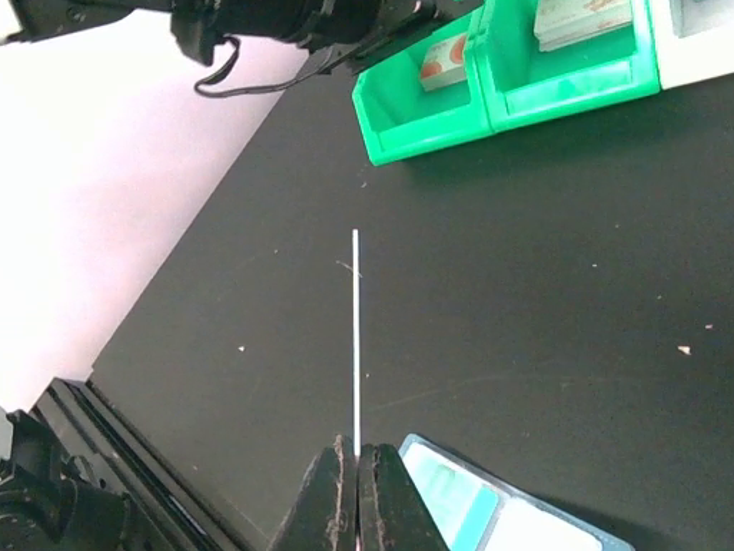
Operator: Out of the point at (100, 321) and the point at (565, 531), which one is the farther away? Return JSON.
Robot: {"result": "point at (100, 321)"}
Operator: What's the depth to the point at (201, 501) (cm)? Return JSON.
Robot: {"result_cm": 45.2}
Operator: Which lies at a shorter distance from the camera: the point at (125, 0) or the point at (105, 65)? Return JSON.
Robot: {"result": "point at (125, 0)"}
